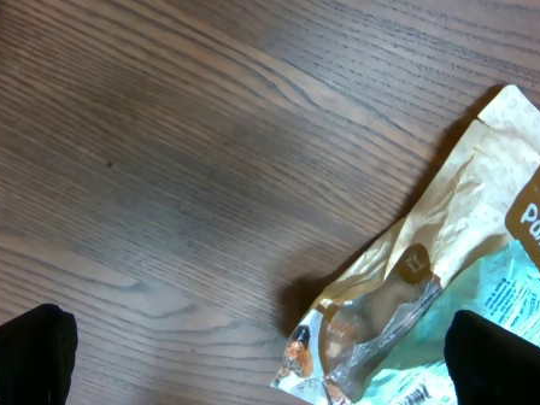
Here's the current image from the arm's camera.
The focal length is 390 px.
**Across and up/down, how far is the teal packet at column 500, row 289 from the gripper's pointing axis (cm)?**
In the gripper frame, pointing the fingers straight at the teal packet at column 500, row 289 calls for a shift of 12.6 cm right and 6.2 cm down.

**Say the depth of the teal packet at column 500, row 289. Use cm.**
Looking through the camera, the teal packet at column 500, row 289 is about 19.9 cm away.

